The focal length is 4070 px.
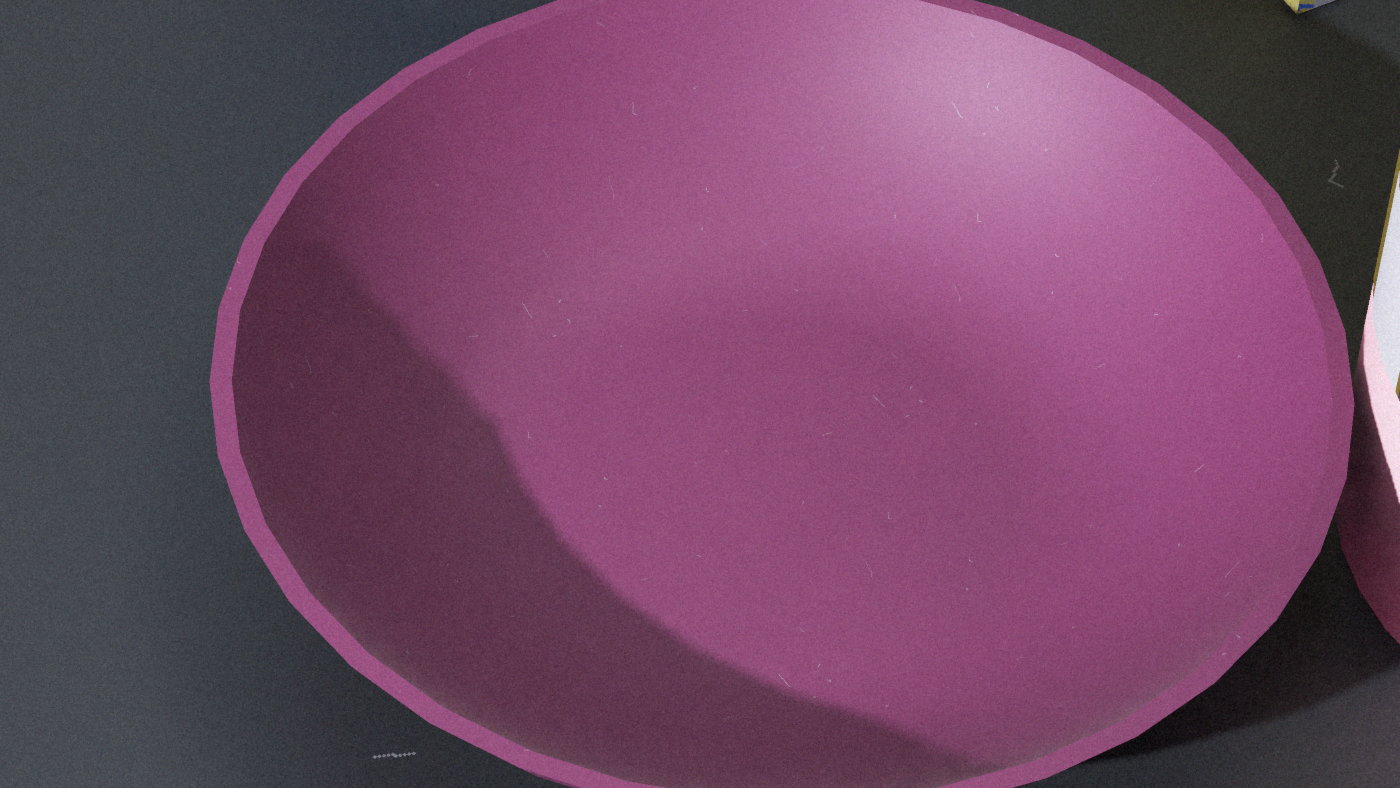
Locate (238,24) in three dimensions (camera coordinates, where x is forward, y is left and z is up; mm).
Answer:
(648, 74, 59)

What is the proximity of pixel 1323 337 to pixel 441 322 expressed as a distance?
0.417 ft

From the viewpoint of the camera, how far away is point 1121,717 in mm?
522

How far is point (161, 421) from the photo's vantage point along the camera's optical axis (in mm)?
592

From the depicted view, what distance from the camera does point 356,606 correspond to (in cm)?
54.1

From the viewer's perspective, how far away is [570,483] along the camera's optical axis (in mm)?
580

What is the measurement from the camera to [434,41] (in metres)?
0.65

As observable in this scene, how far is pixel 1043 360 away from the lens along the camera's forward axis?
0.59 m

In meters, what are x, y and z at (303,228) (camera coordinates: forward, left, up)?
(0.577, 0.056, 0.024)

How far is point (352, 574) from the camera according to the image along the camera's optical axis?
0.55 metres

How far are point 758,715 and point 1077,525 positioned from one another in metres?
0.06

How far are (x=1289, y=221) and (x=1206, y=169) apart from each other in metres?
0.02

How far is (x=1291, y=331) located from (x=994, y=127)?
6.2 centimetres

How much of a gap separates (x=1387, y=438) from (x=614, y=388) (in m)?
0.11

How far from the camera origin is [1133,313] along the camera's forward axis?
0.59m

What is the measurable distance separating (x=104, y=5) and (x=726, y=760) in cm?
18.4

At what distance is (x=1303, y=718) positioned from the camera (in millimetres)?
559

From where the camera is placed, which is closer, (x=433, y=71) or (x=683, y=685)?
(x=683, y=685)

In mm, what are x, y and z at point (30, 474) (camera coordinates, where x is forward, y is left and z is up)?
(584, 96, -12)

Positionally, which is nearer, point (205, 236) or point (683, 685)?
point (683, 685)

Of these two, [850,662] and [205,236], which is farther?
[205,236]
